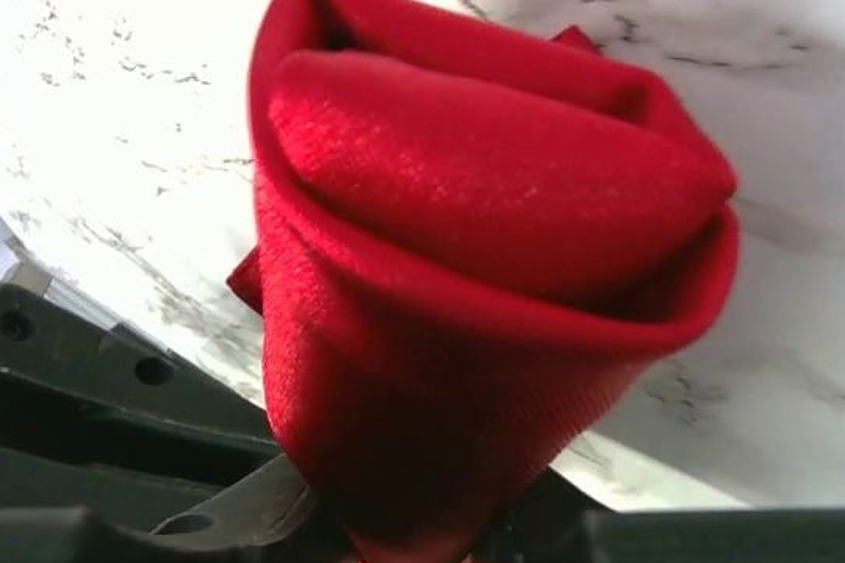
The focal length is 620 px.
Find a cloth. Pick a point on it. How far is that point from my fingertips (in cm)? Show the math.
Where the fingertips would meet: pixel (415, 406), depth ≈ 14.9 cm
Cloth: pixel (496, 229), depth ≈ 5.5 cm
Ahead = object depth − fingertip depth = 5.5 − 14.9 = -9.4 cm
Right of the fingertips ≈ 1.1 cm
Down from the fingertips ≈ -2.8 cm
Straight-line distance = √(ahead² + right² + down²) = √((-9.4)² + 1.1² + (-2.8)²) = 9.9 cm
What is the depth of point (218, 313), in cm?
27.3
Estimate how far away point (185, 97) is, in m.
0.165
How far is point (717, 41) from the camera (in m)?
0.071
